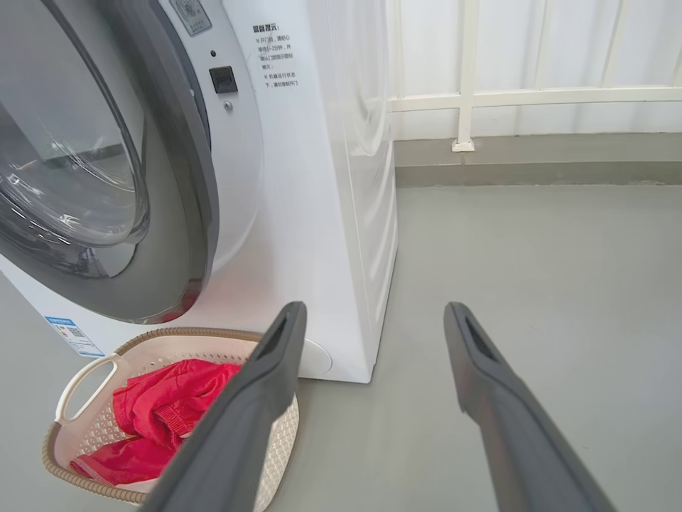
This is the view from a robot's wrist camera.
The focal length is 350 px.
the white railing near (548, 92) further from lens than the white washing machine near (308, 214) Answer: Yes.
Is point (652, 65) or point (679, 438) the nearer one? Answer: Point (679, 438).
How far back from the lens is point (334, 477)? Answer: Around 18.3 inches.
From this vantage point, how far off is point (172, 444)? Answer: Around 18.5 inches.
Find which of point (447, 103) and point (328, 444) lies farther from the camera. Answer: Point (447, 103).
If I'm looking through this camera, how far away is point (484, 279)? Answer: Around 30.6 inches.
